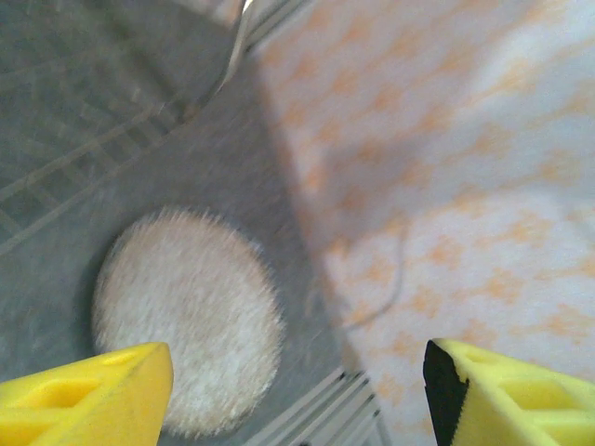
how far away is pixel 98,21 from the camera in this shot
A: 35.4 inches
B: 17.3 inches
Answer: B
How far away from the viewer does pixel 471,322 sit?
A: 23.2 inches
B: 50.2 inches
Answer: A
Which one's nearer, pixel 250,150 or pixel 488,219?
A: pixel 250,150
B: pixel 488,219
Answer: B
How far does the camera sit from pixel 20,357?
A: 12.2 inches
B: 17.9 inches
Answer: A
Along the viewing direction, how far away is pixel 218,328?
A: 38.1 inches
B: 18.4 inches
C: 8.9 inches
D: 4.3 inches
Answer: B
